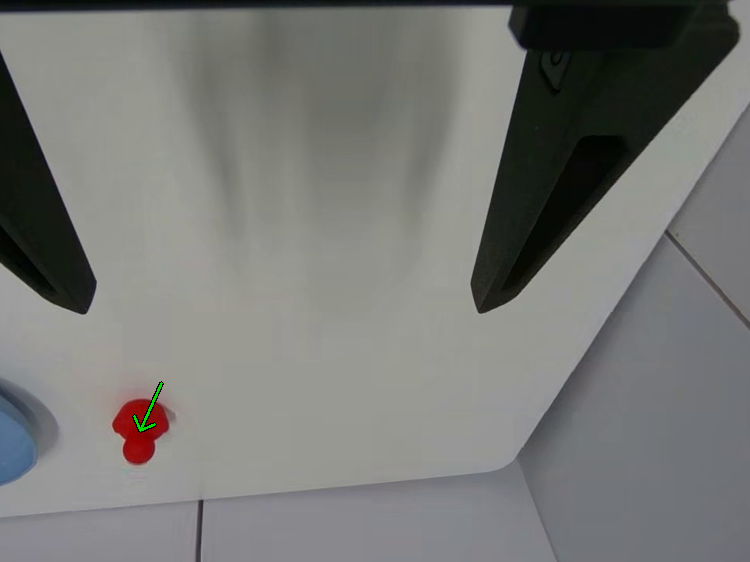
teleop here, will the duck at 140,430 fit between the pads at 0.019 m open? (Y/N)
N
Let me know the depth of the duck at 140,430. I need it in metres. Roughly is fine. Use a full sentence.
The distance between the camera and the duck at 140,430 comes out to 0.41 m.
